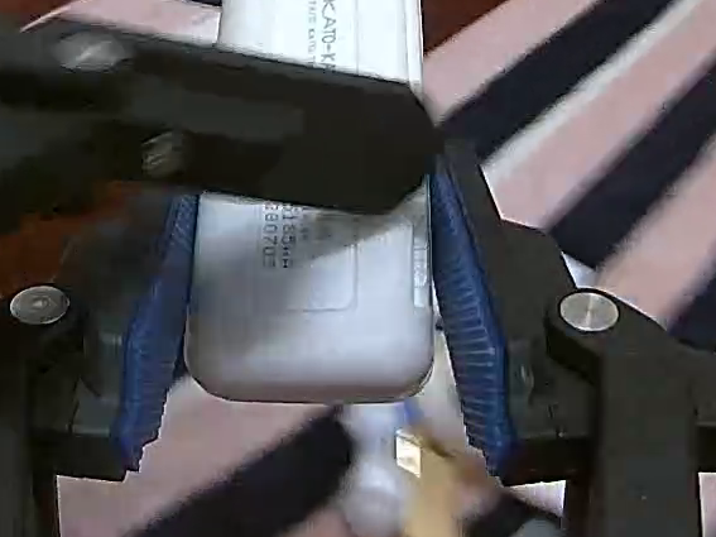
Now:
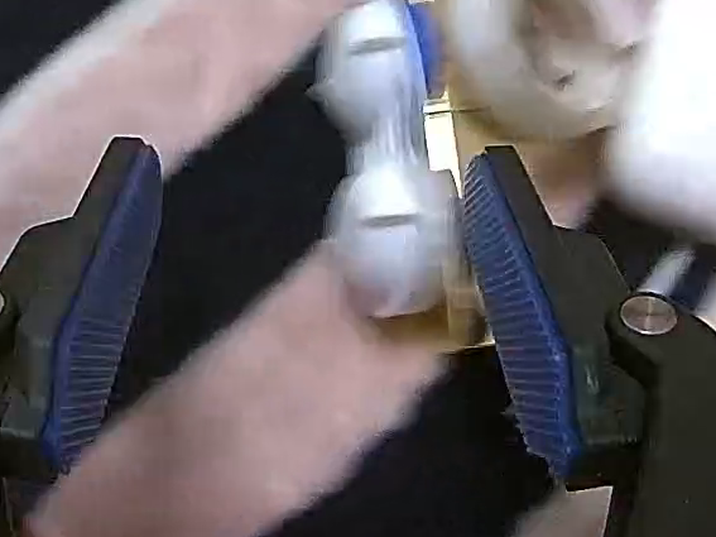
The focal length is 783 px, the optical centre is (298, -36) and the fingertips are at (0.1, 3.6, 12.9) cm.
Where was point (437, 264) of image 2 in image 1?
[407, 521]
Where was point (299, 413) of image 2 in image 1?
out of view
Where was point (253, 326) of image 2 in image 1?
out of view
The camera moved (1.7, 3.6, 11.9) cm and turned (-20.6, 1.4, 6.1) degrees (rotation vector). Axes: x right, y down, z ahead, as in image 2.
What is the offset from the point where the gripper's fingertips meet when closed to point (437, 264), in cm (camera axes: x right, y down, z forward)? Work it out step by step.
Same point in image 1: (407, 521)
Lens distortion: too large to triangulate
Estimated depth ≈ 12.4 cm
Right of the camera ≈ 2.4 cm
Down from the camera ≈ 5.1 cm
Offset = (right, down, depth) − fingertips = (2.4, 5.1, 12.4) − (0.1, 3.6, 12.9) = (2.3, 1.5, -0.5) cm
Would the fingertips close on that exact spot? maybe
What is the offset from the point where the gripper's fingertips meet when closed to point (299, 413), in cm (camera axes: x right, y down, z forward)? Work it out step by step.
Same point in image 1: out of view, so can't triangulate
Estimated depth ≈ 12.8 cm
Right of the camera ≈ 0.0 cm
Down from the camera ≈ 8.3 cm
Offset = (right, down, depth) − fingertips = (0.0, 8.3, 12.8) − (0.1, 3.6, 12.9) = (-0.1, 4.7, -0.1) cm
Would the fingertips close on that exact spot? no
